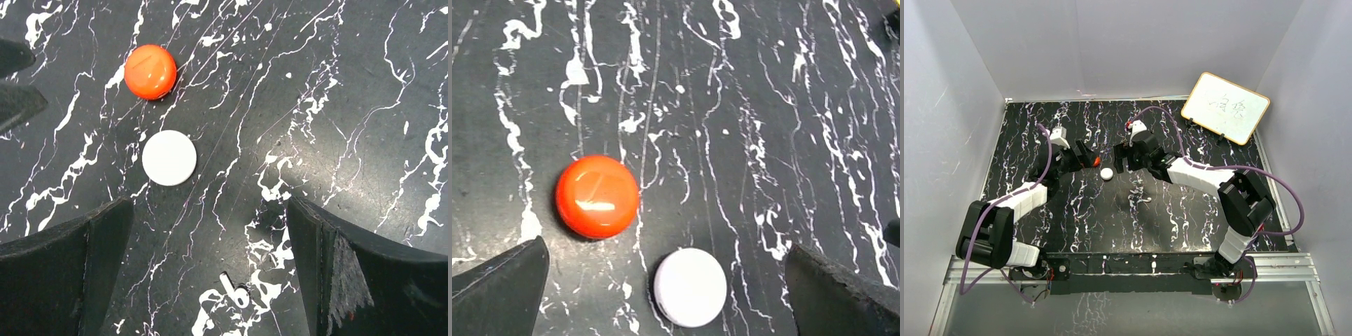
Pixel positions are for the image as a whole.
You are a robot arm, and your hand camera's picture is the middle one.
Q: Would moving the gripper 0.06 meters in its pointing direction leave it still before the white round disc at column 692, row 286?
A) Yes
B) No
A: B) No
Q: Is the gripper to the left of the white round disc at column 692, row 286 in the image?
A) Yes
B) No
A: A) Yes
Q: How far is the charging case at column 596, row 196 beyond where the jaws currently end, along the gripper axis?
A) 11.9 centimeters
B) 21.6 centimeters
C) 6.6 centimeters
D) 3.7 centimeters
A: C) 6.6 centimeters
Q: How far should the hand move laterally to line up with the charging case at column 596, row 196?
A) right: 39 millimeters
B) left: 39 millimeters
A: B) left: 39 millimeters
